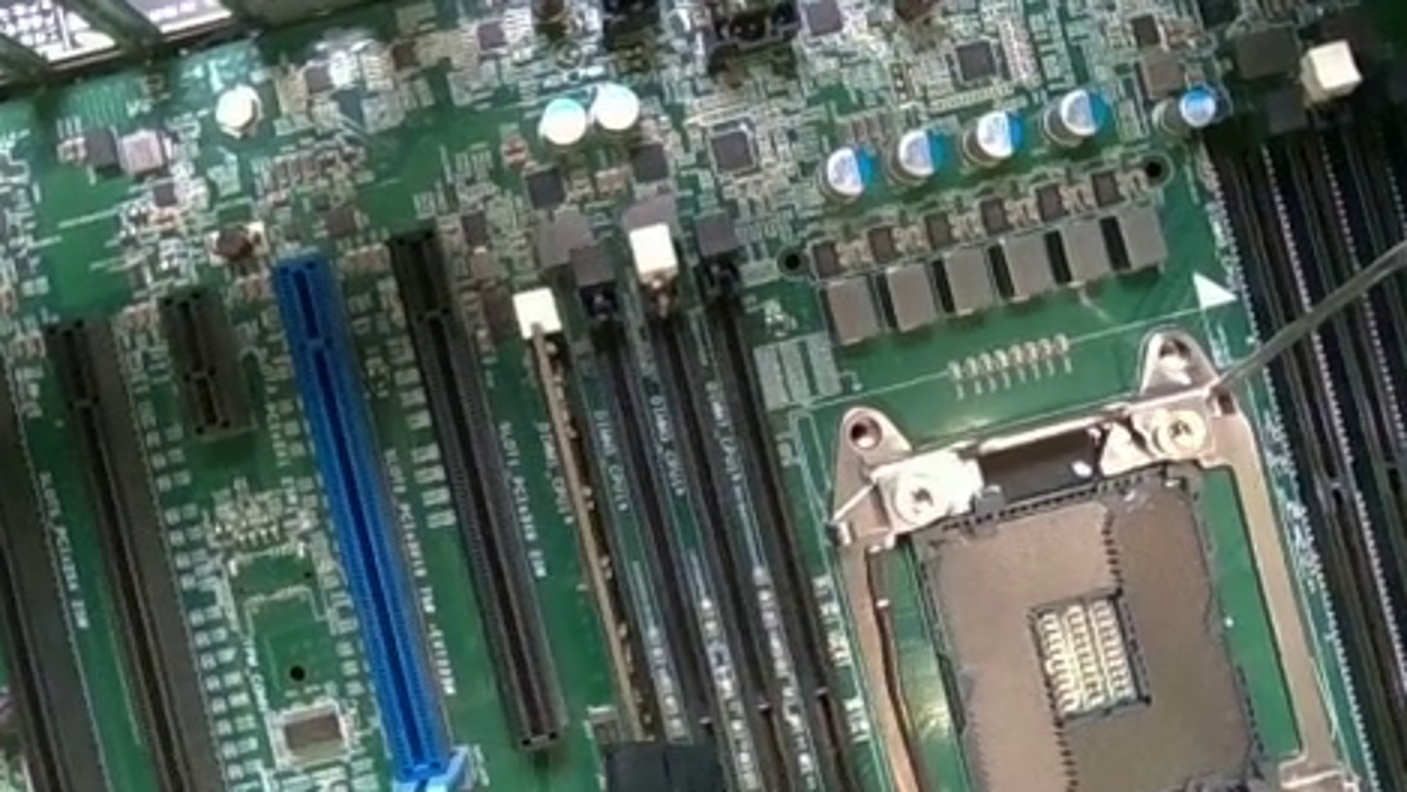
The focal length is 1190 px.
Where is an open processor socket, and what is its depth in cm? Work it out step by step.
Location: (1090, 637)
Endpoints: (874, 722), (1303, 617)
Size in the image = sqrt((1303 - 874)^2 + (722 - 617)^2) = 442 px
True size ≈ 7.8 cm
Depth = focal length * true size / size in the image = 1190 * 7.8 / 442 = 21.0 cm
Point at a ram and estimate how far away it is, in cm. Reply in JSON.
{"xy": [586, 505], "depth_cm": 20.6}
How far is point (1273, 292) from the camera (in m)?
0.20
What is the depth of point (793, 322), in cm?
20.9
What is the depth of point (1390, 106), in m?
0.19
